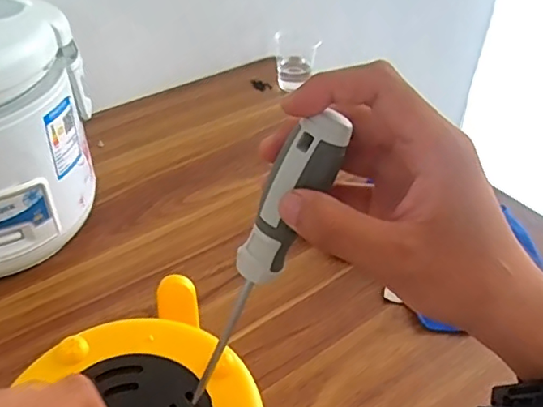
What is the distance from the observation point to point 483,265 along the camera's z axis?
0.725 feet

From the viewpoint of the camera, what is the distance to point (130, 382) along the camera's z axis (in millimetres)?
327

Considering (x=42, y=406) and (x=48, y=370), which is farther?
(x=48, y=370)

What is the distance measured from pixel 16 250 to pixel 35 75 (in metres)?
0.160

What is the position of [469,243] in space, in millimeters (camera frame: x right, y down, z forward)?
(80, 16, 222)

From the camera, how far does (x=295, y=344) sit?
0.481m

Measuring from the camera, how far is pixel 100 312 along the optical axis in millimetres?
508

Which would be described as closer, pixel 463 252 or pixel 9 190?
pixel 463 252

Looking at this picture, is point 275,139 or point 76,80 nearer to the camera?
point 275,139

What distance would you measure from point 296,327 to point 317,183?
283 millimetres

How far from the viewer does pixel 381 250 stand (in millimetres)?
218

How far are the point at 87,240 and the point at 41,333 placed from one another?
11.7 centimetres

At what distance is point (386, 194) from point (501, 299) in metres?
0.072

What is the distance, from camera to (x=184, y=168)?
68.4cm

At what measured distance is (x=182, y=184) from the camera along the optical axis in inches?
25.85

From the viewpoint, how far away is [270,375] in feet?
1.504

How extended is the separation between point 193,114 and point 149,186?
18.0 centimetres

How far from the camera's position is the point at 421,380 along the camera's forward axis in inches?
17.90

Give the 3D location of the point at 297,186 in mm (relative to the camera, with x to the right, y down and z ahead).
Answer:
(11, -7, 236)

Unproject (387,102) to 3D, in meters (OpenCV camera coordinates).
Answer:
(0.047, -0.041, 0.221)

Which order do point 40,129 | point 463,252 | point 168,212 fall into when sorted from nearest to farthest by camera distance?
point 463,252 < point 40,129 < point 168,212

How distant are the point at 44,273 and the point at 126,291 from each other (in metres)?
0.087

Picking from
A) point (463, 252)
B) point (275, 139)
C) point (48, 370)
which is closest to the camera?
point (463, 252)
